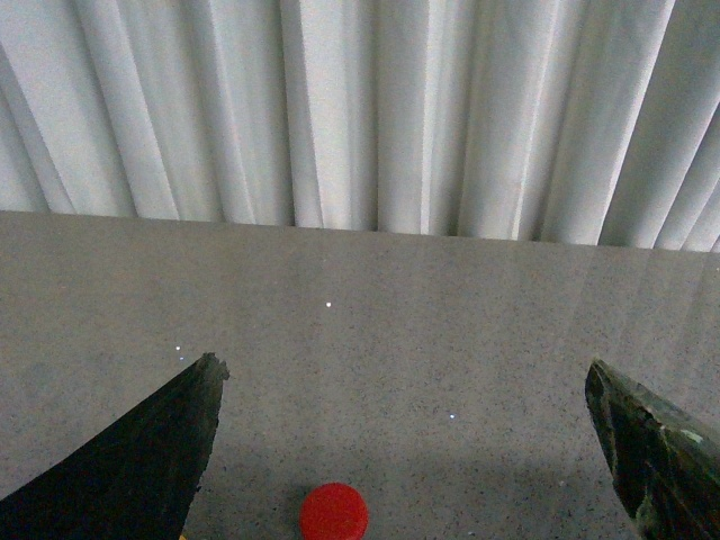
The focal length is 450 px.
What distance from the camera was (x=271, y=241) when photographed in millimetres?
702

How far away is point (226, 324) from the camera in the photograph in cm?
51.1

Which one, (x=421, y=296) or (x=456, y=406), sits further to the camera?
(x=421, y=296)

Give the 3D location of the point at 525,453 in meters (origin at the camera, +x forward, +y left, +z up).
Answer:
(0.359, -0.134, -0.143)

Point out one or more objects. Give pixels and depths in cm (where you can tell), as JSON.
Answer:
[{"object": "red-capped button", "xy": [334, 512], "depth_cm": 24.1}, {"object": "yellow fleck", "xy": [181, 538]}]

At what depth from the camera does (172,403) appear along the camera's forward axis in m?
0.08

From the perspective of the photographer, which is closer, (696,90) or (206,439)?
(206,439)

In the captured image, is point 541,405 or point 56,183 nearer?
point 541,405

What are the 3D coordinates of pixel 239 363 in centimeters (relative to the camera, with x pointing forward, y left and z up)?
(45.2, 12.1, -8.8)

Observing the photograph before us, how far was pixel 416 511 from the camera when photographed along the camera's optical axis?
1.042 ft

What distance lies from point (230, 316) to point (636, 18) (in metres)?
0.57

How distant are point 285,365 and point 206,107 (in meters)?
0.40

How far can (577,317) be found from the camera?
522 millimetres

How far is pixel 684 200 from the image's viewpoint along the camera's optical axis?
2.036 feet

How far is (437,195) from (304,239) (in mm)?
215

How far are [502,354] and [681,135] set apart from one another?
1.240 feet

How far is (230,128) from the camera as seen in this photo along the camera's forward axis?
24.91 inches

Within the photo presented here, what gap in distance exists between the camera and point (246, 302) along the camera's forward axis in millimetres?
550
